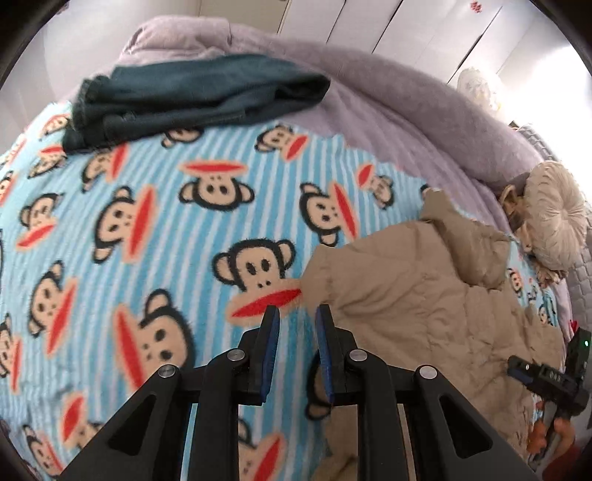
Input: how far is the folded dark teal garment @ 192,96 from the tan quilted puffer jacket @ 418,292 in real life
Answer in mm. Format: JSON
Output: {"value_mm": 360}
Input: How far away from the viewer does the tan quilted puffer jacket @ 418,292 sit (mm)? Format: JSON
Output: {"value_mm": 180}
Input: How much extra distance from the camera does the lilac duvet @ 389,96 have compared with pixel 361,296 (mm)? Format: JSON
Output: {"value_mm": 280}
Input: Say which is nearer to the lens: the folded dark teal garment @ 192,96 or the blue monkey-print blanket @ 147,207. Format: JSON
Output: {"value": "blue monkey-print blanket"}
Input: So how far away from us is pixel 207,210 in this picture (mm)? Format: JSON
Output: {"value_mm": 195}
Input: Distance of pixel 339,389 from the lens (mm)? Format: JSON
Output: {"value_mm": 63}
